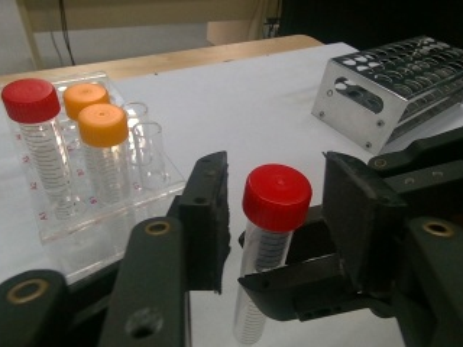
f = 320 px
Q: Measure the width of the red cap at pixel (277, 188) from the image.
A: 0.020m.
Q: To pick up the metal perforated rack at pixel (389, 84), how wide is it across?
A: 0.109m.
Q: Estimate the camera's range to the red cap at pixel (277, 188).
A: 0.096m.
